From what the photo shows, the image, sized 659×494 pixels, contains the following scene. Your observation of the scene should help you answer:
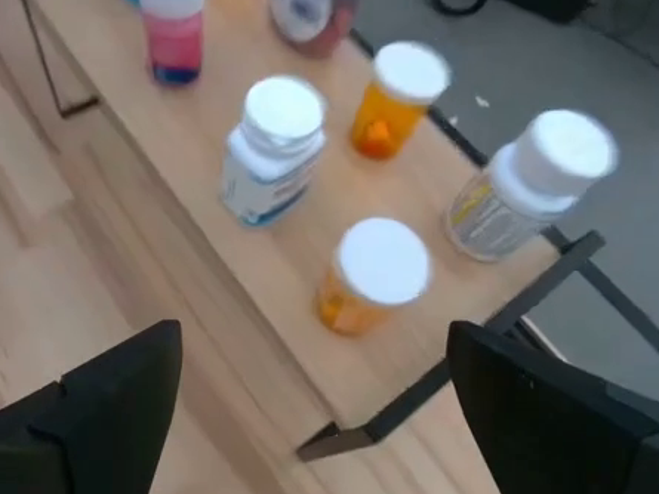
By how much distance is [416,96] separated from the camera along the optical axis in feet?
0.943

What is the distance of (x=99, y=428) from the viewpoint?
64mm

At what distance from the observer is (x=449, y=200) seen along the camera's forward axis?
34.5 cm

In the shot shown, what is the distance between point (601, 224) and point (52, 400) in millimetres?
1883

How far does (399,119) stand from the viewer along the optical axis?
30.8cm

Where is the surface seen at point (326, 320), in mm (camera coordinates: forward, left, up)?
(271, 2, -41)

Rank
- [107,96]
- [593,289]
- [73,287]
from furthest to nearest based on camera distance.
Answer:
[593,289], [73,287], [107,96]

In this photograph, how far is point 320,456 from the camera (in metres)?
0.342

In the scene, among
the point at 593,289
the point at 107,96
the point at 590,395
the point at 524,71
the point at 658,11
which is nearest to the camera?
the point at 590,395

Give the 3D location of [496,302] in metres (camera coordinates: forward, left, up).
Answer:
(0.318, -0.105, -0.035)

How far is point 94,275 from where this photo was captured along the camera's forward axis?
40.0 cm

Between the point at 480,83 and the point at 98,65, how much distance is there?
1.775 meters

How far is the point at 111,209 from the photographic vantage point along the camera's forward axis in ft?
1.416

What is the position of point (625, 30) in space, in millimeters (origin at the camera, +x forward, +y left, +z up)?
(2251, -1275, 942)

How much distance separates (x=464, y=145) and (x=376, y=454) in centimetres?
146.1

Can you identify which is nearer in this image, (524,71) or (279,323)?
(279,323)

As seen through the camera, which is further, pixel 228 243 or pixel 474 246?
pixel 474 246

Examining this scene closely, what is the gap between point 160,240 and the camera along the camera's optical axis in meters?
0.431

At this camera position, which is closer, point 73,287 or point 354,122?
point 354,122

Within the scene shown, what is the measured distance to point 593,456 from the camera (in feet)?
0.227

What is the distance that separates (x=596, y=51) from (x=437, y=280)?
225.7 cm

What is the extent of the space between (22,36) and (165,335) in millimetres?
558

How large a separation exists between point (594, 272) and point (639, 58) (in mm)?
1155
